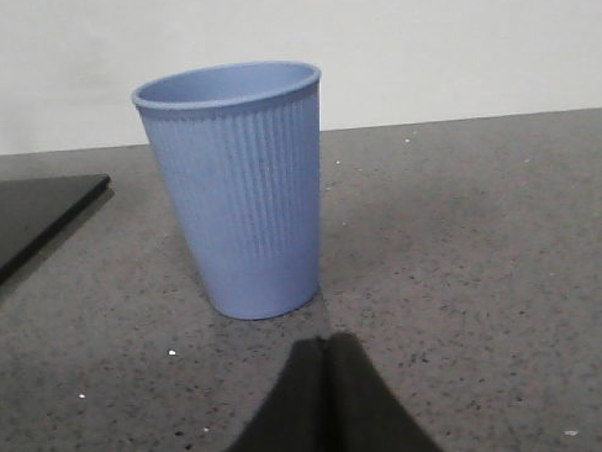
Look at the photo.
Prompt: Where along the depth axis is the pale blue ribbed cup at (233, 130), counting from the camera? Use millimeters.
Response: I'd estimate 233 mm.

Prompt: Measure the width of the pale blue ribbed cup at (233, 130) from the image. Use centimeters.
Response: Around 6.5 cm across.

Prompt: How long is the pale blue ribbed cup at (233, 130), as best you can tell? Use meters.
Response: Around 0.122 m, longest side.

